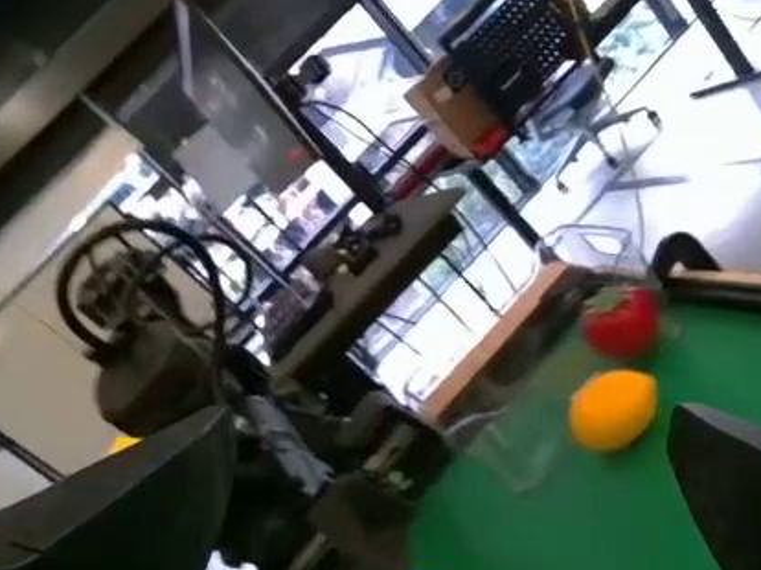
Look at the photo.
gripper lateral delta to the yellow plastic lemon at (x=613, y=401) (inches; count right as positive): +6
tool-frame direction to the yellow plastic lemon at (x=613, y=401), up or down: down
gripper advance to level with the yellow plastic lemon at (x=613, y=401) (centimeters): 33
